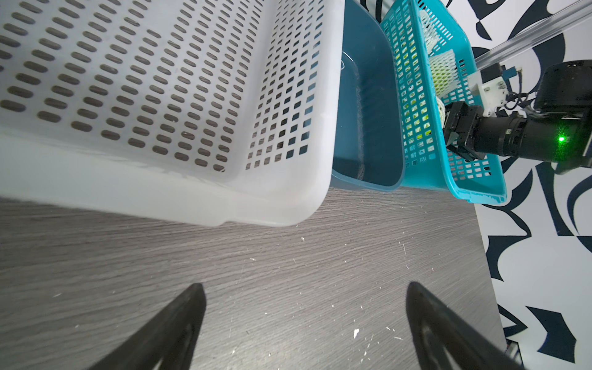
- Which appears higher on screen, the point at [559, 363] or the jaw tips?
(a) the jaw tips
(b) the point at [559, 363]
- (a)
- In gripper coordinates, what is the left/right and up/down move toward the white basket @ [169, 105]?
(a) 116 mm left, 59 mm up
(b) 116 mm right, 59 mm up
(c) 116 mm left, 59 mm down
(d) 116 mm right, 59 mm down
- (a)
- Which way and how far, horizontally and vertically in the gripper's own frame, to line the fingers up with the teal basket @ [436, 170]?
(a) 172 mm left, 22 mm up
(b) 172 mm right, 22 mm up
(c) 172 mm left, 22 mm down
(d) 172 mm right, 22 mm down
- (d)
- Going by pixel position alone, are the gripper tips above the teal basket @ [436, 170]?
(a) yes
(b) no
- (b)
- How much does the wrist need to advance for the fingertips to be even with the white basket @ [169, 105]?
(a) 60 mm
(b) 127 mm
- (b)
